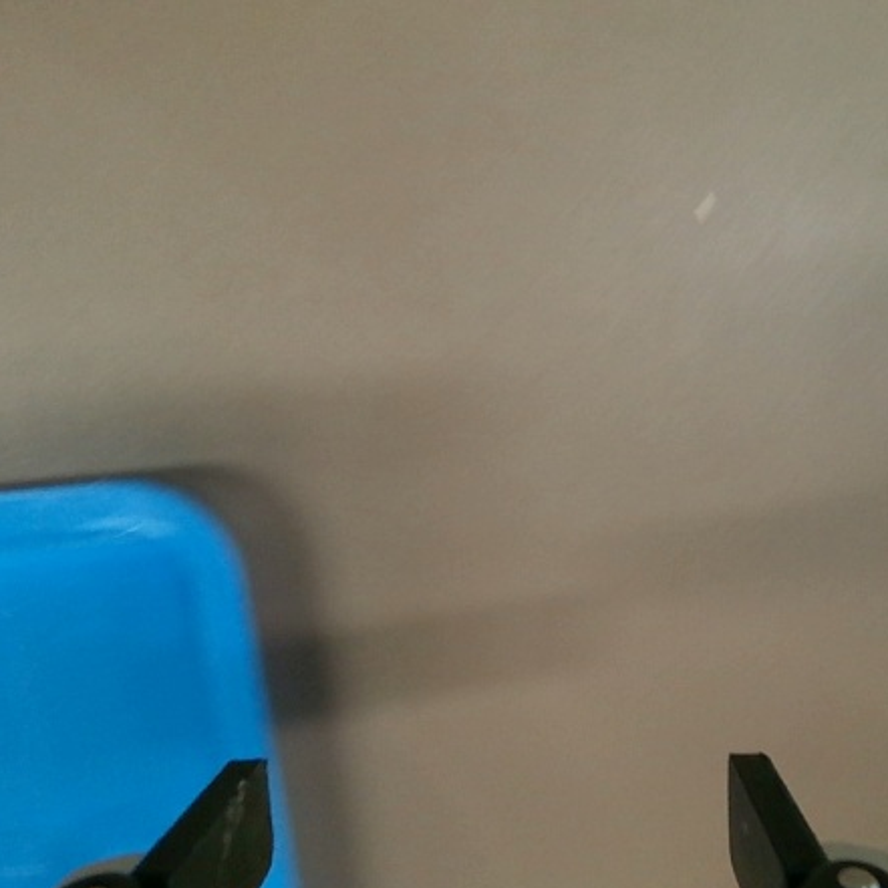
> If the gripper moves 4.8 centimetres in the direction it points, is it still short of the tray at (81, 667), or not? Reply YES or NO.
YES
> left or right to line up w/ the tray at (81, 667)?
Relative to my fingers, the tray at (81, 667) is on my left.
